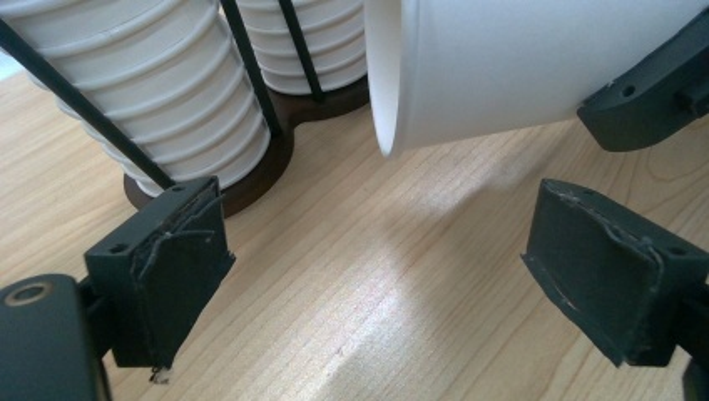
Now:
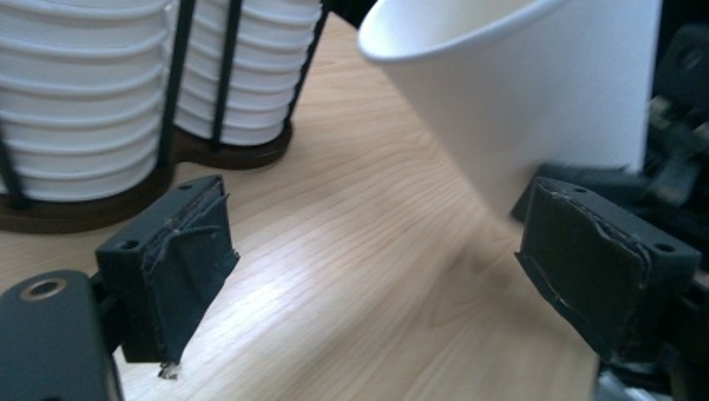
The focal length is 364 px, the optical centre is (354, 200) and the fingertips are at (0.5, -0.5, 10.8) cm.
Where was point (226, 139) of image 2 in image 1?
[327, 86]
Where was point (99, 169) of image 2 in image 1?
[223, 157]
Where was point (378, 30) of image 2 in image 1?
out of view
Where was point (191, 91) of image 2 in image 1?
[269, 53]
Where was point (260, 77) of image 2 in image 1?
[327, 6]
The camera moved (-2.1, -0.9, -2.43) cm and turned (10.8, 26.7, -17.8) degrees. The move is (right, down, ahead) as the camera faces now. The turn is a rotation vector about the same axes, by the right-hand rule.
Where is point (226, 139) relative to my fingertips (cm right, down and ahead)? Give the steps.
Same point in image 1: (327, 86)
Lens distortion: small
Without the rotation = (327, 86) rotated by (-10.8, -26.7, 17.8) degrees = (176, 117)
Parallax in x = 176 - 226 = -50 px
Pixels from centre = 176 - 354 = -178 px
Depth = (focal length * move right - pixels from centre * move ahead) / parallax = (364 * (-2.1) - (-178) * (-2.43)) / (-50) = (-764.4 - 432.54) / (-50) = -1196.94 / (-50) = 23.9 cm
Right of the camera = (x - centre x) * depth / focal length = (226 - 354) * 23.9 / 364 = -8.4 cm
Down from the camera = (y - centre y) * depth / focal length = (139 - 200) * 23.9 / 364 = -4.0 cm
From the fingertips = (right, down, depth) - fingertips = (-8.4, -4.0, 23.9) - (0.5, -0.5, 10.8) = (-8.9, -3.5, 13.1) cm
Would the fingertips close on that exact spot? no
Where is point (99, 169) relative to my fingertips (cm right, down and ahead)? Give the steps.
Same point in image 1: (223, 157)
Lens distortion: small
Without the rotation = (223, 157) rotated by (-10.8, -26.7, 17.8) degrees = (-3, 141)
Parallax in x = -3 - 99 = -102 px
Pixels from centre = -3 - 354 = -357 px
Depth = (focal length * move right - pixels from centre * move ahead) / parallax = (364 * (-2.1) - (-357) * (-2.43)) / (-102) = (-764.4 - 867.51) / (-102) = -1631.91 / (-102) = 16.0 cm
Right of the camera = (x - centre x) * depth / focal length = (99 - 354) * 16.0 / 364 = -11.2 cm
Down from the camera = (y - centre y) * depth / focal length = (169 - 200) * 16.0 / 364 = -1.4 cm
From the fingertips = (right, down, depth) - fingertips = (-11.2, -1.4, 16.0) - (0.5, -0.5, 10.8) = (-11.7, -0.9, 5.2) cm
Would the fingertips close on that exact spot? no
